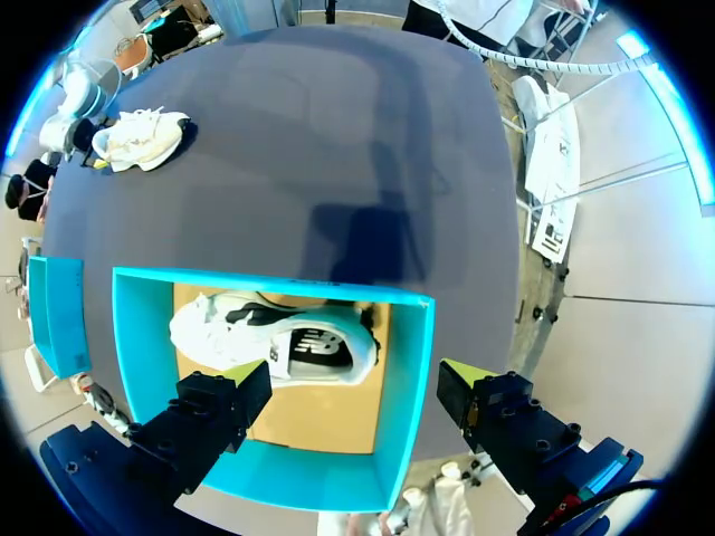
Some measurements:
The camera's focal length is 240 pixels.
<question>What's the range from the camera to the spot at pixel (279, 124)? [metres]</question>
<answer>0.329 metres</answer>
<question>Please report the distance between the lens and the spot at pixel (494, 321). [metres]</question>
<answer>0.349 metres</answer>
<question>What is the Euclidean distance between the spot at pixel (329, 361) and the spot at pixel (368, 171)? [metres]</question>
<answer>0.275 metres</answer>
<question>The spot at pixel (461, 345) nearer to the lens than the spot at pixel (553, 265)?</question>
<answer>yes</answer>
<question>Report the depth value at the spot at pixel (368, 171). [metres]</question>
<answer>0.338 metres</answer>
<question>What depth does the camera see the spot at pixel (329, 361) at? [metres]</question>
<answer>0.271 metres</answer>
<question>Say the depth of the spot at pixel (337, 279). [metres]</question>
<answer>0.332 metres</answer>
